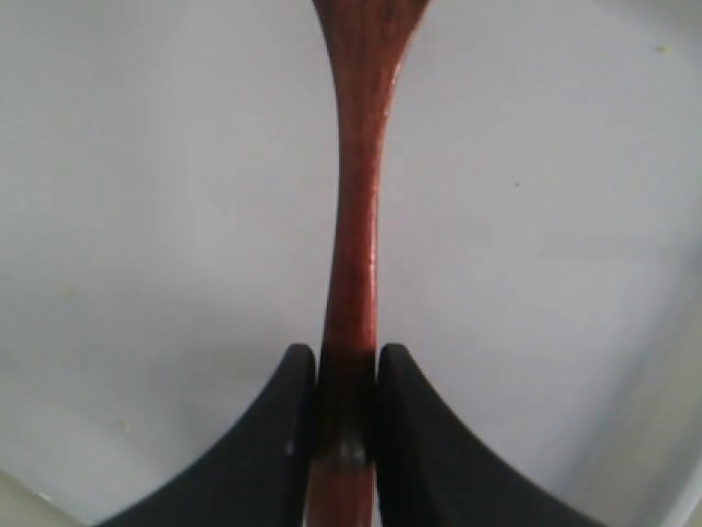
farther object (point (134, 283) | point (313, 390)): Point (134, 283).
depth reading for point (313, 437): 101 millimetres.
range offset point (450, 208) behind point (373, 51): 30 millimetres.
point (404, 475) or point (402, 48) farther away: Point (402, 48).
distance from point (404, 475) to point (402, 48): 76 millimetres.
